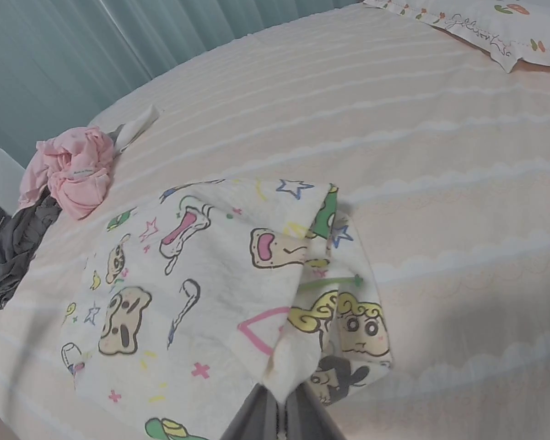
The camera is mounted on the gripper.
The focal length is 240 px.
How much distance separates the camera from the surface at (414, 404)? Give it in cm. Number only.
10.0
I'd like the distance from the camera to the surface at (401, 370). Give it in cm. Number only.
11.4
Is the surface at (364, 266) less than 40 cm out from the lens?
Yes.
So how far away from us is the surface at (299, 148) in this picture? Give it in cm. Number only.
27.3
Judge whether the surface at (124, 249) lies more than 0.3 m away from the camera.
No.
